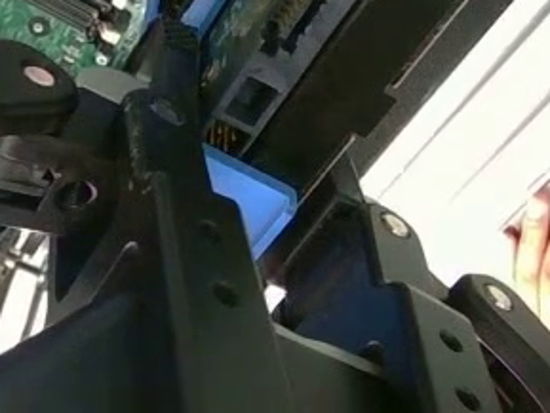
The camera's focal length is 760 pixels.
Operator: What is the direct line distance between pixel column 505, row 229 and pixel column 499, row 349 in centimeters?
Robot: 41
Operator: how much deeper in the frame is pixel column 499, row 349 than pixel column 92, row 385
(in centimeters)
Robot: 5
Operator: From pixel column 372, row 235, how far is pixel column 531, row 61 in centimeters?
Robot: 36
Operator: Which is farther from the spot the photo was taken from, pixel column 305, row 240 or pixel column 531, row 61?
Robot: pixel column 531, row 61
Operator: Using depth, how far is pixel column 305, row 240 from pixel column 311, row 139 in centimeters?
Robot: 2
